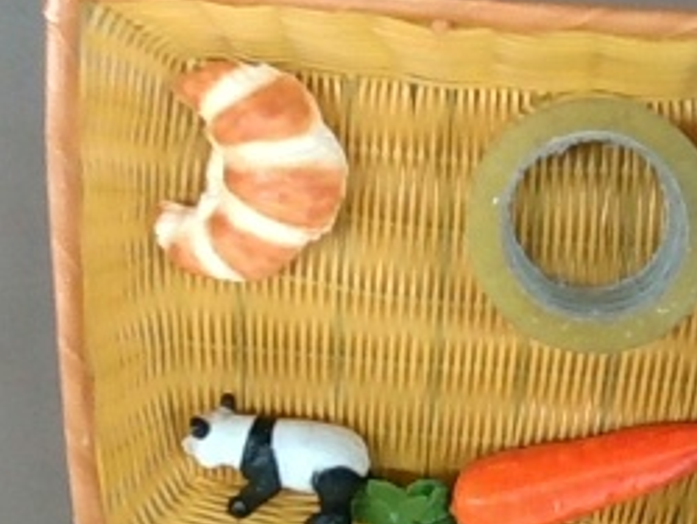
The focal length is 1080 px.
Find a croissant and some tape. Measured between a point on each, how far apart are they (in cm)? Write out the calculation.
Croissant: at (274, 188), depth ≈ 46.5 cm
Tape: at (609, 319), depth ≈ 47.6 cm
Gap in the image plane ≈ 15.6 cm
Depth gap = 47.6 − 46.5 = 1.1 cm
Straight-line distance = √(gap in the image plane² + depth gap²) = √(15.6² + 1.1²) = 15.6 cm
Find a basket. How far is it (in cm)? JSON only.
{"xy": [374, 335], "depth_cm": 53.2}
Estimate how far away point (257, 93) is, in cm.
46.6
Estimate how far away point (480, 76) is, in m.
0.489
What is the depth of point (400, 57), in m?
0.478
